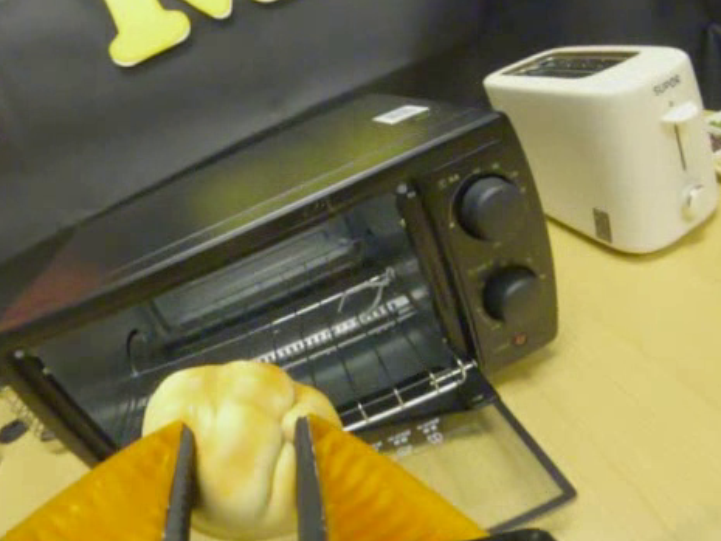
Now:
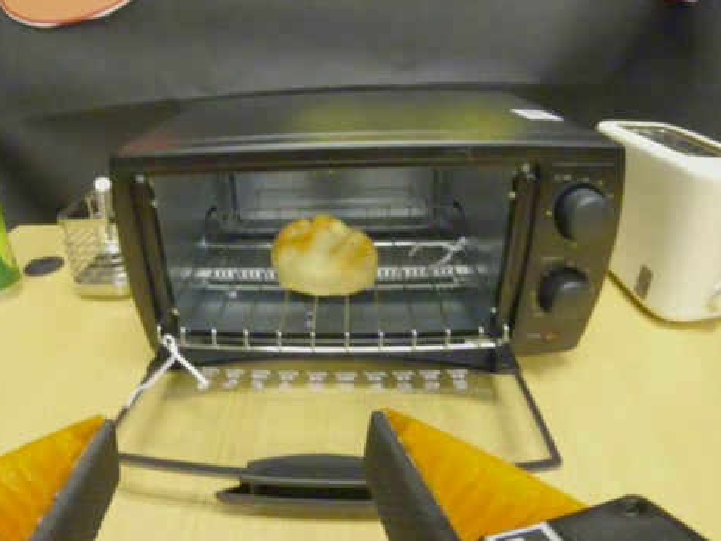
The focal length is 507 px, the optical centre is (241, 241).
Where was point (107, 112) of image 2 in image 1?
[14, 262]
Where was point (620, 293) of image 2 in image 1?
[585, 244]
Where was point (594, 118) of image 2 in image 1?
[478, 76]
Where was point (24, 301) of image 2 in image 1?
[7, 468]
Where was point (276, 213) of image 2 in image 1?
[202, 310]
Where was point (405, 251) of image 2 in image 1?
[334, 308]
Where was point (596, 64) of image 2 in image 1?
[459, 17]
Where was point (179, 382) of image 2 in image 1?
hidden
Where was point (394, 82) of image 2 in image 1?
[266, 127]
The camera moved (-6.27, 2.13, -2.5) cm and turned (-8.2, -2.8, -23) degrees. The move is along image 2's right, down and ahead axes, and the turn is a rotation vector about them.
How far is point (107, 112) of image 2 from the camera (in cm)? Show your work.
Match in image 1: (14, 262)
Lens distortion: too large to triangulate
Estimated depth ≈ 70.3 cm
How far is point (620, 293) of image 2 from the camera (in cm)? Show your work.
Match in image 1: (585, 244)
Lens distortion: too large to triangulate
Estimated depth ≈ 40.5 cm
